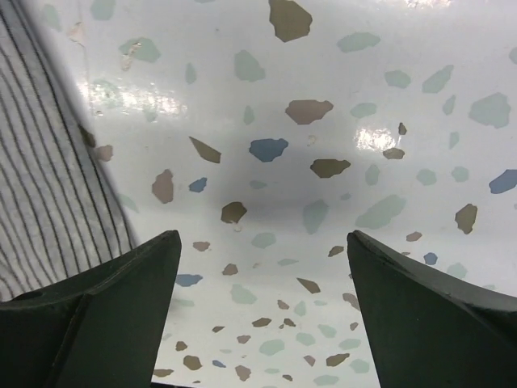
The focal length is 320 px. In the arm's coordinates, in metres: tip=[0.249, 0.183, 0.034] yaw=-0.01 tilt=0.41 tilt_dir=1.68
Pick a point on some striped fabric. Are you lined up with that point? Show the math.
Striped fabric: at (63, 226)
Spot straight below the gripper: (264, 209)
Gap right in the image ≈ -0.120 m
Gap up in the image ≈ -0.015 m
Image right, in the arm's axes = (cos(yaw), sin(yaw)) = (cos(-0.01), sin(-0.01)) = (1.000, -0.010)
Image up, in the arm's axes = (-sin(yaw), cos(yaw)) = (0.010, 1.000)
Move = gap right * image right + gap up * image up = -0.120 * (1.000, -0.010) + (-0.015) * (0.010, 1.000) = (-0.120, -0.014) m
New position = tip + move = (0.249, 0.183) + (-0.120, -0.014) = (0.129, 0.169) m
Distance to move = sqrt((-0.120)^2 + (-0.014)^2) = 0.121 m
Lined up (within 0.02 m)? 0.121 >= 0.02, so no
